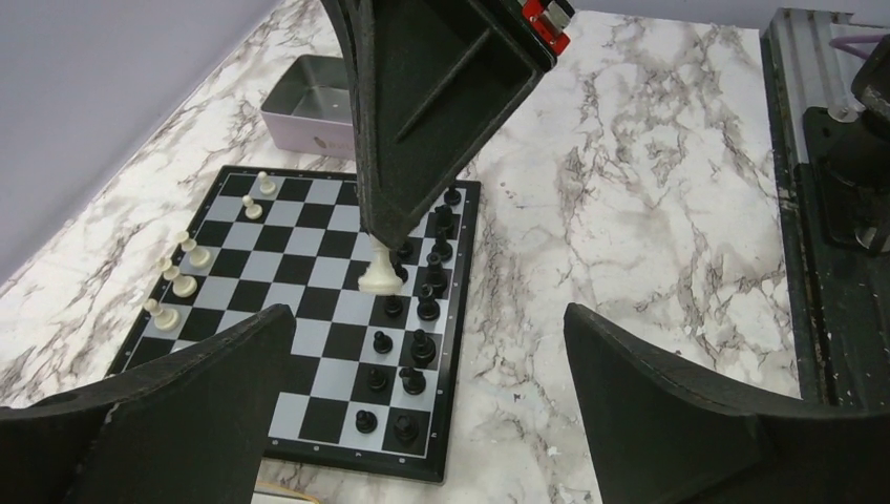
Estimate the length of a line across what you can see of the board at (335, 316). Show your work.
Real size ≈ 28.4 cm
Edge pixels: (151, 292), (461, 333)
Size in the image = √((461 - 151)² + (333 - 292)²) = 313 px
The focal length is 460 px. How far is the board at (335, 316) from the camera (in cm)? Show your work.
Depth = focal length · real size / size in the image = 460 · 28.4 / 313 = 41.7 cm
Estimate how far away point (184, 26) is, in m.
0.584
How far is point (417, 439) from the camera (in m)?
0.329
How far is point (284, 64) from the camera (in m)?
0.628
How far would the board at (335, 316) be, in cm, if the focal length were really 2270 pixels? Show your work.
Depth = focal length · real size / size in the image = 2270 · 28.4 / 313 = 206.0 cm
